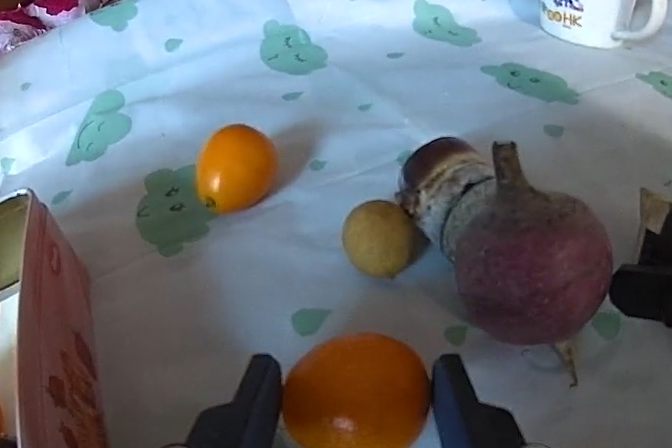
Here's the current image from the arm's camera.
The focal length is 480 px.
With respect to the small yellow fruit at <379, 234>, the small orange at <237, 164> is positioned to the left in the frame.
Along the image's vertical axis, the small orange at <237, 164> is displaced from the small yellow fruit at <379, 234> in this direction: up.
